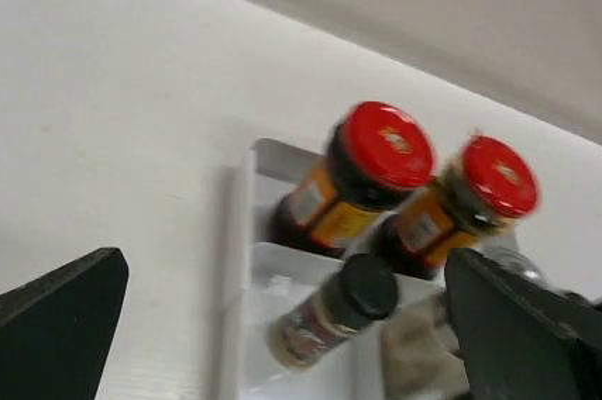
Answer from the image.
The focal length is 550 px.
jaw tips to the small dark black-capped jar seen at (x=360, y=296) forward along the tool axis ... 6.8 centimetres
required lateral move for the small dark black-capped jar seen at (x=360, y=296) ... right
